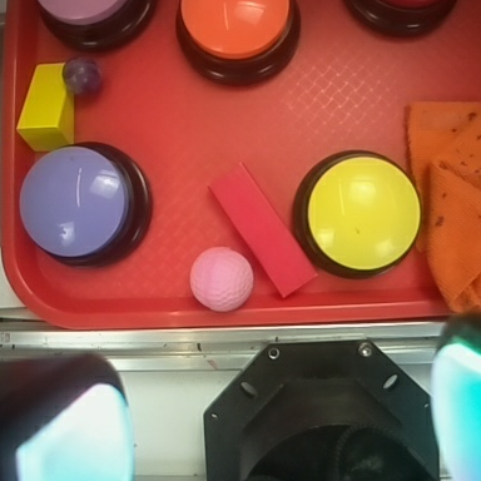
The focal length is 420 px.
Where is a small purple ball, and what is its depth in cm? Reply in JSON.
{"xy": [82, 77], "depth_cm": 27.6}
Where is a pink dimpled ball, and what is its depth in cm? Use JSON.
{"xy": [219, 277], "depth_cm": 25.7}
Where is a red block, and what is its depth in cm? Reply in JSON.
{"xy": [263, 229], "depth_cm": 27.8}
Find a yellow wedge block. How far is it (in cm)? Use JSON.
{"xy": [46, 109], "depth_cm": 27.2}
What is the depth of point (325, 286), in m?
0.286
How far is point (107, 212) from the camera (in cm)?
25.7
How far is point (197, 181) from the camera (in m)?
0.290
